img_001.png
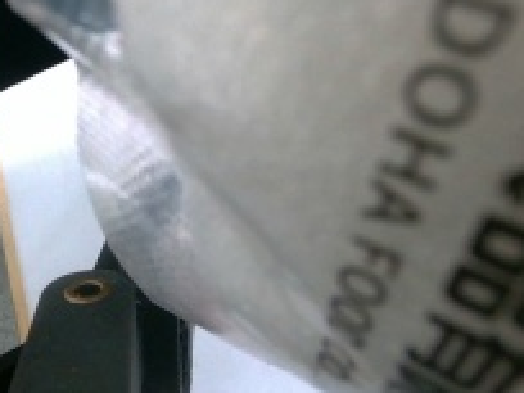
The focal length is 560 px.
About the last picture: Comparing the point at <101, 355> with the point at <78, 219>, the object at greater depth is the point at <78, 219>.
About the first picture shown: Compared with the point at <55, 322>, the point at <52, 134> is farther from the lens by 0.251m.
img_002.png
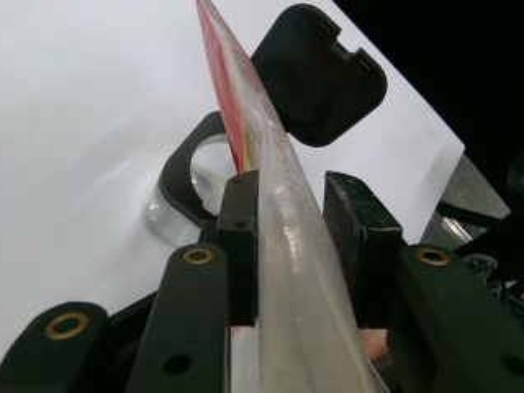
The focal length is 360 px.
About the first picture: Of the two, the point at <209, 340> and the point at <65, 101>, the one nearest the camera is the point at <209, 340>.
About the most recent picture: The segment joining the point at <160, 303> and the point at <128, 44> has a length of 0.304m.
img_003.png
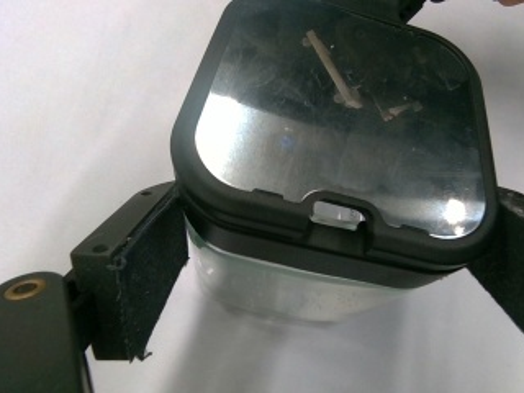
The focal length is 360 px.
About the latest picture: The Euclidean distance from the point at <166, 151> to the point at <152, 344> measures 0.086m.
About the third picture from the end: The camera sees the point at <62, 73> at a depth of 0.362m.
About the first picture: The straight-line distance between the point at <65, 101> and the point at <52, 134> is 0.028m.
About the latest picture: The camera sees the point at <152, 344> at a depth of 0.134m.
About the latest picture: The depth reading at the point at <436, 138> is 0.080m.
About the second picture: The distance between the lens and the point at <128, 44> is 0.305m.
